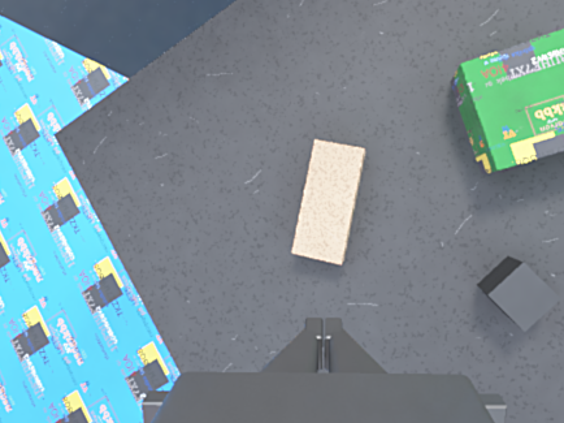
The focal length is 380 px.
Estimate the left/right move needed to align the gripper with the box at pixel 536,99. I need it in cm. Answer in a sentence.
Measured left/right from the fingertips, the box at pixel 536,99 sits 18.8 centimeters to the right.
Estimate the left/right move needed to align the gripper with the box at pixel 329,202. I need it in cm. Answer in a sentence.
Measured left/right from the fingertips, the box at pixel 329,202 sits 0.5 centimeters to the right.
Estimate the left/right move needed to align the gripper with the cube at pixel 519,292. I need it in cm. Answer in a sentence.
Measured left/right from the fingertips, the cube at pixel 519,292 sits 17.5 centimeters to the right.
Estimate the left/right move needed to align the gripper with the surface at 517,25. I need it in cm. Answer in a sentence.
Measured left/right from the fingertips, the surface at 517,25 sits 20.2 centimeters to the right.
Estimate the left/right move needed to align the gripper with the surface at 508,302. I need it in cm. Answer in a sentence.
Measured left/right from the fingertips, the surface at 508,302 sits 16.6 centimeters to the right.
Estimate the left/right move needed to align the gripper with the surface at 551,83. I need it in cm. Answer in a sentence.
Measured left/right from the fingertips, the surface at 551,83 sits 20.1 centimeters to the right.
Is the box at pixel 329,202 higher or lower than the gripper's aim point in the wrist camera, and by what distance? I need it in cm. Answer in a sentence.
In the gripper frame, the vertical correction needed to align with the box at pixel 329,202 is 1.0 centimeters up.
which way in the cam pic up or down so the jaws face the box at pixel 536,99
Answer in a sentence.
Going by the hand-eye camera, the hand must shift toward the box at pixel 536,99 up.
